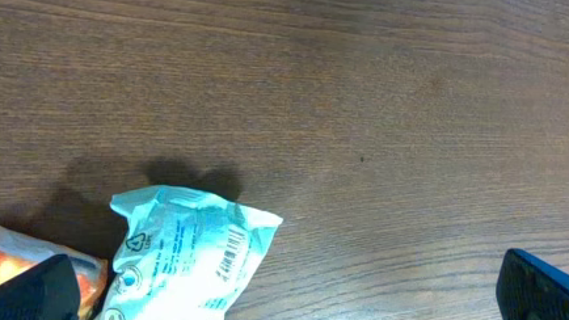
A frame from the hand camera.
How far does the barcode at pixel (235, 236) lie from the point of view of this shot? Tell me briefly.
I'd say 20.2 centimetres.
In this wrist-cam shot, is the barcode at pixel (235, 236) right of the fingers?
No.
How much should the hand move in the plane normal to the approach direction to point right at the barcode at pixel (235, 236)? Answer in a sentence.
Move the gripper 2.6 centimetres to the left and 6.4 centimetres down.
